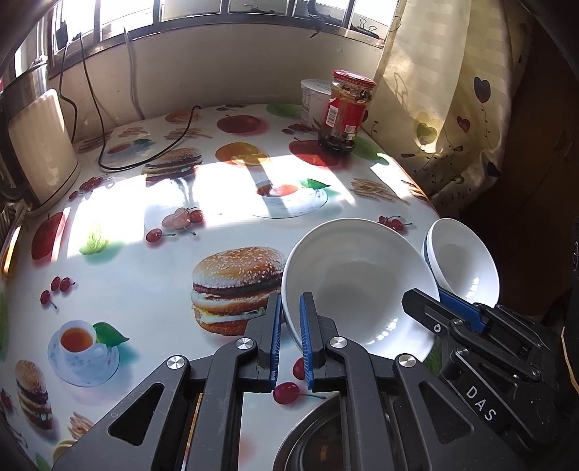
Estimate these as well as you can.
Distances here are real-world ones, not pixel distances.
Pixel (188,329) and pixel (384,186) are 0.32 m apart.
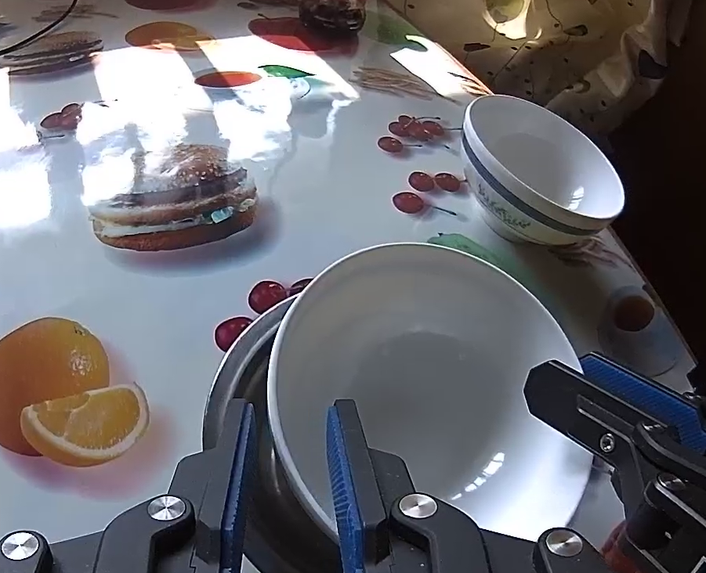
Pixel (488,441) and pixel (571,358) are 0.04 m apart.
